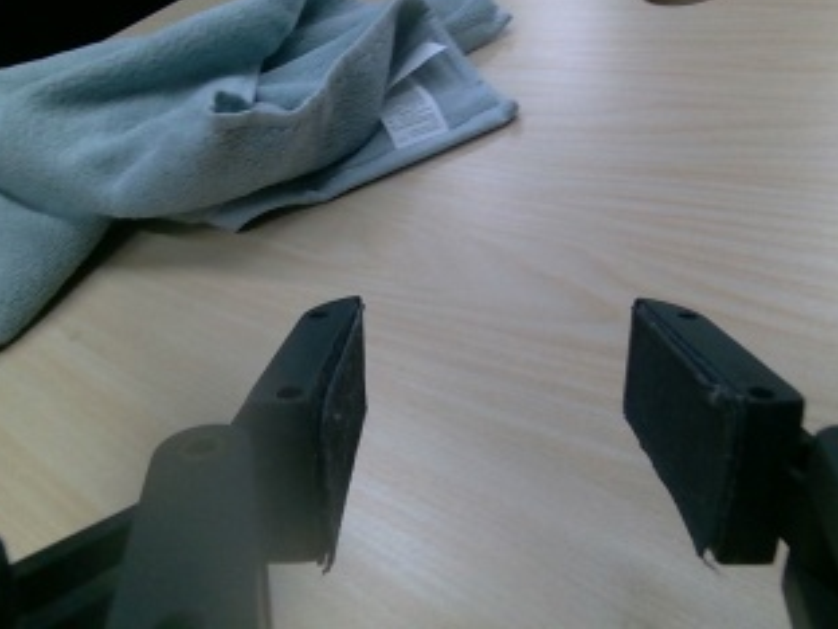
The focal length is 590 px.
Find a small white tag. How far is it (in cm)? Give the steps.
Location: (412, 114)
Opposite edges: (385, 128), (436, 102)
Size in pixels = √((436 - 385)² + (128 - 102)²) = 57 px
Physical size ≈ 3.1 cm
Depth = focal length × physical size / size in pixels = 590 × 3.1 / 57 = 32.1 cm
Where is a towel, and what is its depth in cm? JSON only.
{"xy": [221, 119], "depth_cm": 24.1}
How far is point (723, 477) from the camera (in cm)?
7.1
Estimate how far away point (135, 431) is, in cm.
20.7
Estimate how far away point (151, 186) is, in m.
0.252
